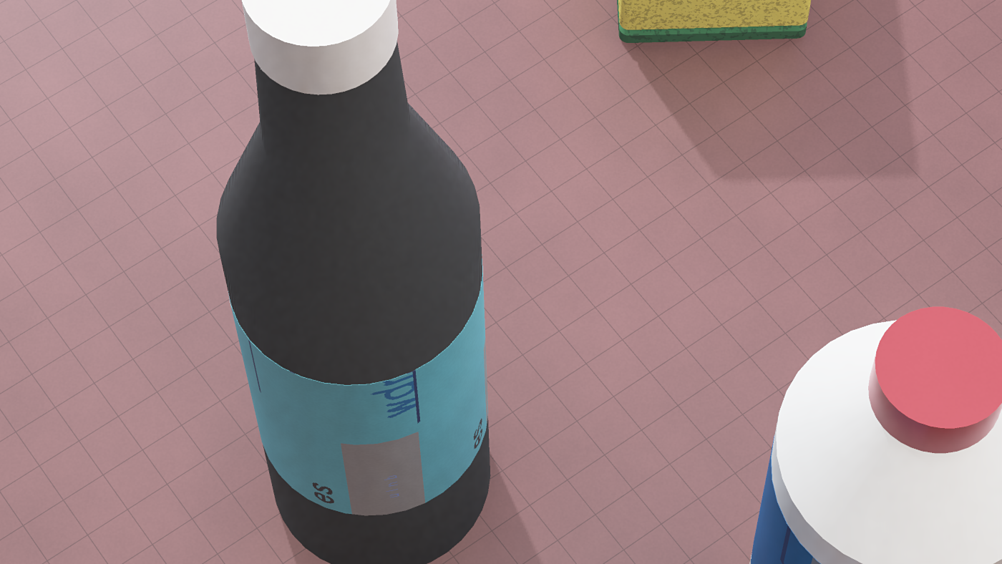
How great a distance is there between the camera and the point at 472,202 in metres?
0.566

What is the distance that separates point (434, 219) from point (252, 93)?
216 millimetres

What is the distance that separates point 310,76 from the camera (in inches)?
19.32

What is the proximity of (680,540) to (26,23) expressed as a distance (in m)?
0.257

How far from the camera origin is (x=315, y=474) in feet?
2.054

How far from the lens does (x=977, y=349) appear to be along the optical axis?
0.556m

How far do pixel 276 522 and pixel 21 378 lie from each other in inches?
3.38

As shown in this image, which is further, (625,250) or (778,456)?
(625,250)

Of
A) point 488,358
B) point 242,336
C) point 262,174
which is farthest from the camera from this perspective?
point 488,358

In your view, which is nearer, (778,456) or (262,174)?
(262,174)

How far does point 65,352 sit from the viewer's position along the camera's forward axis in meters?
0.710

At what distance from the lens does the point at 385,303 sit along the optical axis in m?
0.551

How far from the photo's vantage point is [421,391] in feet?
1.931

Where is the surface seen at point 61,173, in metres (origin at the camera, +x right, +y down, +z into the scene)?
(-0.129, -0.032, 0.738)

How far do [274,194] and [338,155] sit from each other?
25mm

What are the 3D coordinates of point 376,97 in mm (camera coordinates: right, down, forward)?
(-25, -37, 506)

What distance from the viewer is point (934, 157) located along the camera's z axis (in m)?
0.737

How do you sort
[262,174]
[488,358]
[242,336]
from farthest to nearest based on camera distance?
1. [488,358]
2. [242,336]
3. [262,174]

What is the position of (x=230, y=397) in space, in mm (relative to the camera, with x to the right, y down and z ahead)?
(-76, 32, 703)

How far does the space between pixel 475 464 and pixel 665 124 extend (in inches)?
5.56

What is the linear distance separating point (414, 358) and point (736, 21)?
0.219m

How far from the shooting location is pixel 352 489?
62.8 cm

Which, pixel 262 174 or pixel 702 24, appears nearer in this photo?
pixel 262 174
